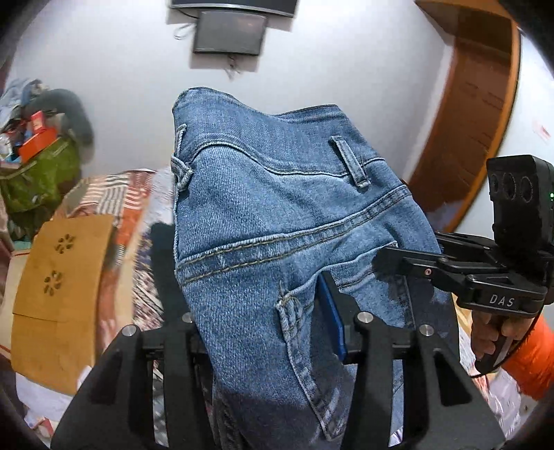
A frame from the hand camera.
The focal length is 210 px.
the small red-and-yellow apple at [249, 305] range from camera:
Not visible
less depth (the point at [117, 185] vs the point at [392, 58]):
The point at [117, 185]
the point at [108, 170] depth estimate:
110.4 cm
